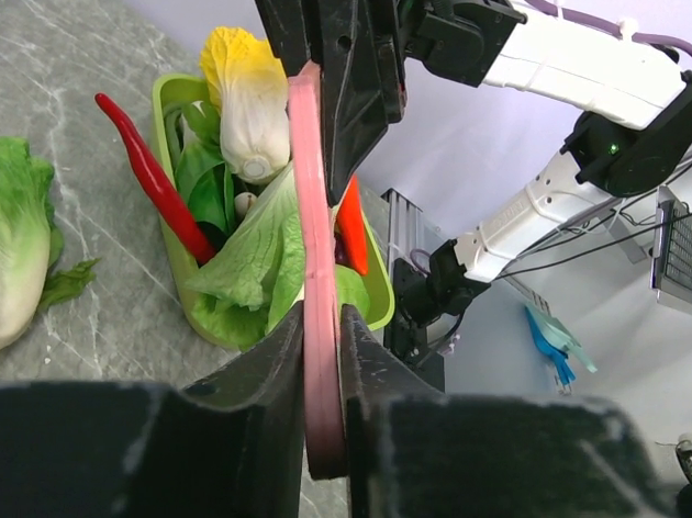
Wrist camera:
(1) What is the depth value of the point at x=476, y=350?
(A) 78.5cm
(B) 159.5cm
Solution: A
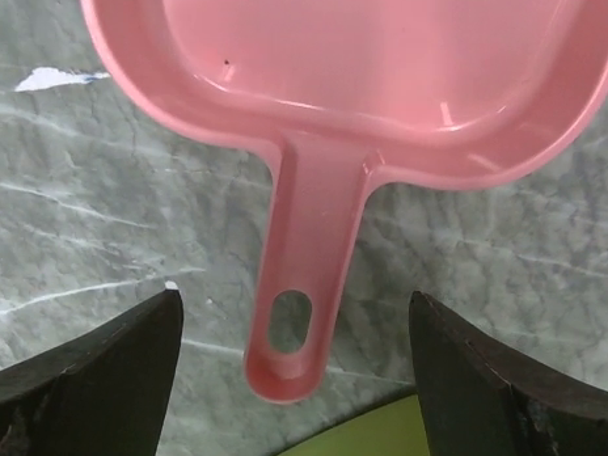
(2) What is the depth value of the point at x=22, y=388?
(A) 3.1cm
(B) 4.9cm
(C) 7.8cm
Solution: C
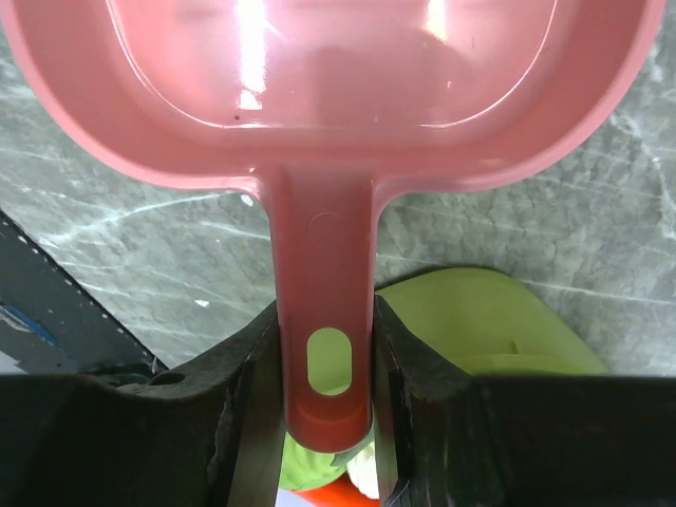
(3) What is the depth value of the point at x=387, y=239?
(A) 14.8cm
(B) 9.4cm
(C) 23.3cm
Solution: C
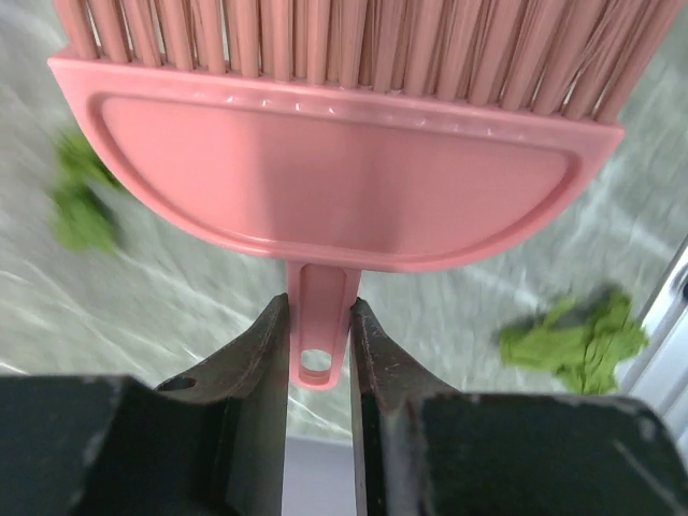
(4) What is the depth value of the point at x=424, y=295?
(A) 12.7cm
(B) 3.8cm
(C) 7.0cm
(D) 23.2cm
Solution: D
